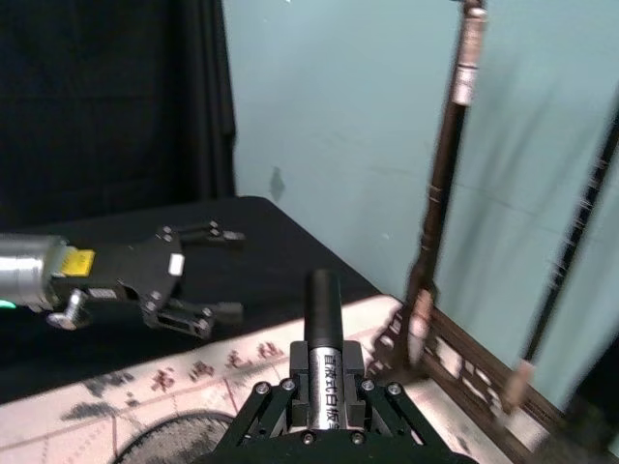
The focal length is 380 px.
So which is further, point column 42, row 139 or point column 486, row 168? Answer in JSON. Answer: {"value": "point column 42, row 139"}
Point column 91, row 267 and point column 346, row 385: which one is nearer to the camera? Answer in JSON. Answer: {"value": "point column 346, row 385"}
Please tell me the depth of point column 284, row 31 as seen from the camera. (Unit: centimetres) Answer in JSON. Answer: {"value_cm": 65.6}
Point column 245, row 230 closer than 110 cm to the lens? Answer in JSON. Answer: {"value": true}
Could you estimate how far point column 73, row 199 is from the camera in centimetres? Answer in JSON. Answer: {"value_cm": 82.1}
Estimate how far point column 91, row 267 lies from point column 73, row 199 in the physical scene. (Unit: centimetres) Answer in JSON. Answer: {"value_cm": 62.2}
